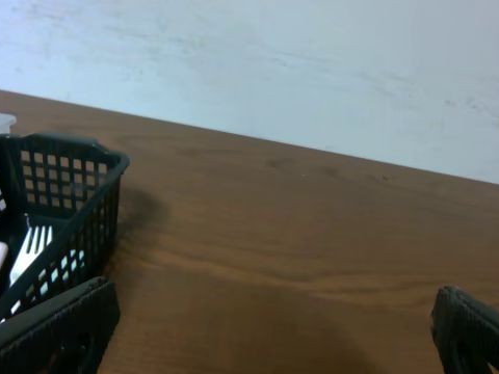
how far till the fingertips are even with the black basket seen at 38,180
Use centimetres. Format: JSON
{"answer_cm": 22.6}
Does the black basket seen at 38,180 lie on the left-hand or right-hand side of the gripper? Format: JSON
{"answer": "left"}
